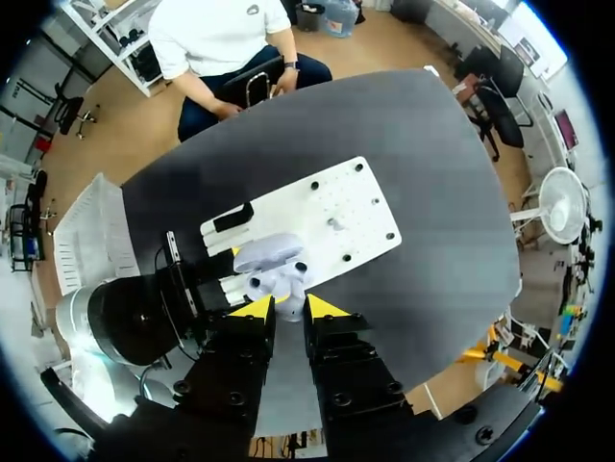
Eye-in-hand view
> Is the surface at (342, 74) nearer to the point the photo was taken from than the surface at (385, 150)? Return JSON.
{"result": false}
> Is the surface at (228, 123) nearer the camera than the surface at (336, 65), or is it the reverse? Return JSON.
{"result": "surface at (228, 123)"}
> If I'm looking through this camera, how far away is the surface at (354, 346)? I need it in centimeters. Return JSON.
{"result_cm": 7.1}
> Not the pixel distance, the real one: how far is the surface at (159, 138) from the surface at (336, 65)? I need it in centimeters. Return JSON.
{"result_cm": 142.0}
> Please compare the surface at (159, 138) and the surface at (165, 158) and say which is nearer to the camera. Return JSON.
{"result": "surface at (165, 158)"}
